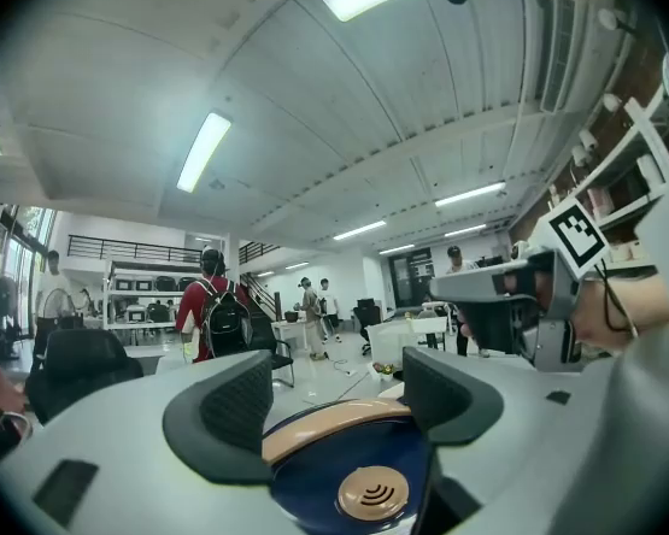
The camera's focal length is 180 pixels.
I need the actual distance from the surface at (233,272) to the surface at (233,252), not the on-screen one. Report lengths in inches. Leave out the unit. 16.8
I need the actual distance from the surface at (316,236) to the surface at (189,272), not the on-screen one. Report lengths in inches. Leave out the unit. 122.5
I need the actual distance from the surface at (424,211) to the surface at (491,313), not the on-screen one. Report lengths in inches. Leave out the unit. 169.5
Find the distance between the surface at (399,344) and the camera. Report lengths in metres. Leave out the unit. 1.552
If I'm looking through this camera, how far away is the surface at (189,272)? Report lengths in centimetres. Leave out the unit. 252.4
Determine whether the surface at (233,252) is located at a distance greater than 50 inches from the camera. yes
